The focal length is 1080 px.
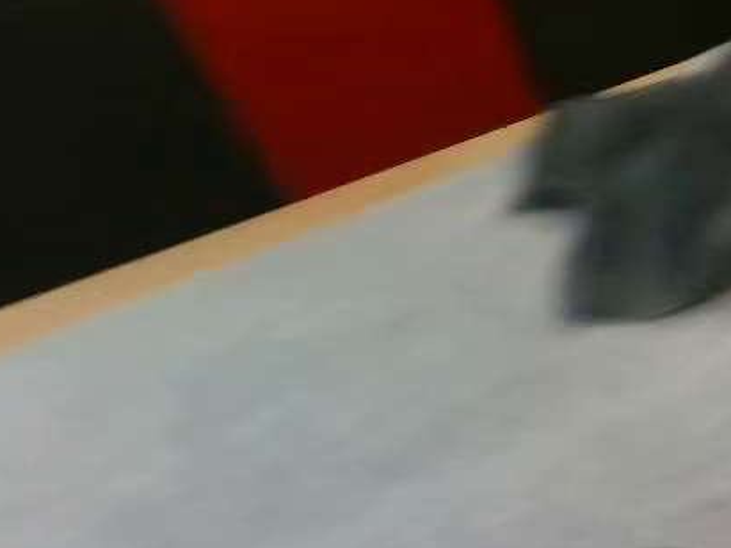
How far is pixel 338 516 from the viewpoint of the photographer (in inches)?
20.03

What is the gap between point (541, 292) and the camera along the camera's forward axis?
0.605m

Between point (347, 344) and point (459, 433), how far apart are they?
0.276 ft

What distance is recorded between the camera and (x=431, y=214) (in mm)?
655

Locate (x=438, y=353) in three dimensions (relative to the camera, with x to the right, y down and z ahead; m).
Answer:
(0.039, 0.042, 0.578)

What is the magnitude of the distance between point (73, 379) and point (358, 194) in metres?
0.207

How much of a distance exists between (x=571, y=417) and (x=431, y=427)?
0.071m

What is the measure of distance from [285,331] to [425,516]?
14.0cm

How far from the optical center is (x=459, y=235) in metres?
0.641

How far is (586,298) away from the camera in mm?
597

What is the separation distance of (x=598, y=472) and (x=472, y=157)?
9.75 inches

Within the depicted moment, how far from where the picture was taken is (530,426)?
0.540m

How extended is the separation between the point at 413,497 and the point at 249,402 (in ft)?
0.336

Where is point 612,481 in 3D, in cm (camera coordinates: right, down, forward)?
(11.8, 9.9, 51.4)

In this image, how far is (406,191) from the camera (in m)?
0.672

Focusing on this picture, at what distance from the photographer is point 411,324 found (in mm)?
592

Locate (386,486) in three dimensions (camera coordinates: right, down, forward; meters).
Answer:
(0.010, 0.103, 0.519)

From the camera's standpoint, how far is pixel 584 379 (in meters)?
0.560
